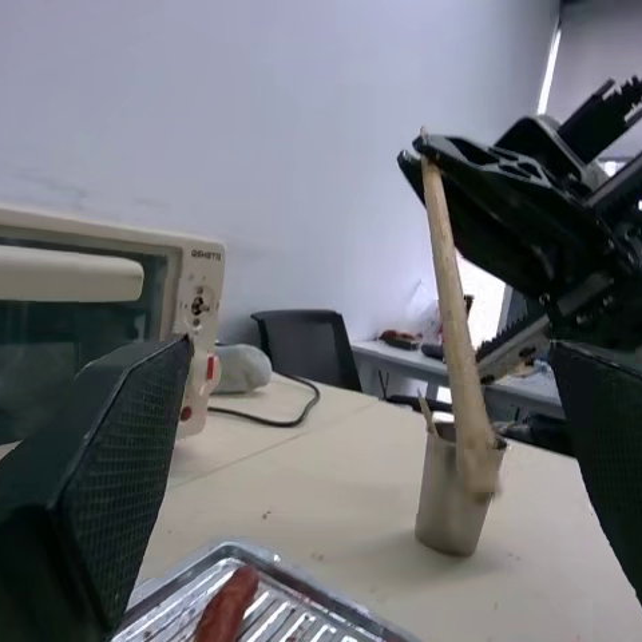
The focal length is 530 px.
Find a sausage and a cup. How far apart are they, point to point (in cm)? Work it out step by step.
Sausage: pixel (221, 621), depth ≈ 27.2 cm
Cup: pixel (450, 518), depth ≈ 39.6 cm
Difference in the image plane ≈ 14.6 cm
Depth difference = 39.6 − 27.2 = 12.4 cm
Distance = √(difference in the image plane² + depth difference²) = √(14.6² + 12.4²) = 19.2 cm
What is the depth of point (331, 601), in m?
0.31
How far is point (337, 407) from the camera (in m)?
0.75
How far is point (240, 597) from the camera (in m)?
0.29
